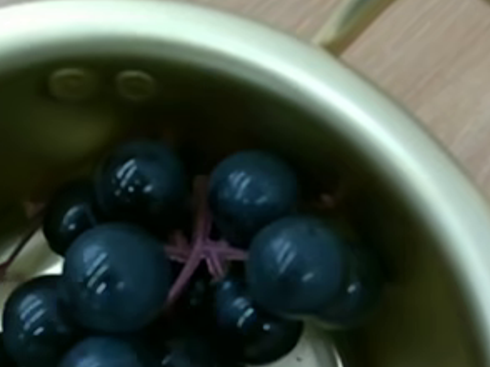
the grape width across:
2.1 cm
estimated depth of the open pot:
12.4 cm
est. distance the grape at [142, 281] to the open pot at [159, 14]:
5.2 cm
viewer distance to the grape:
11.9 cm
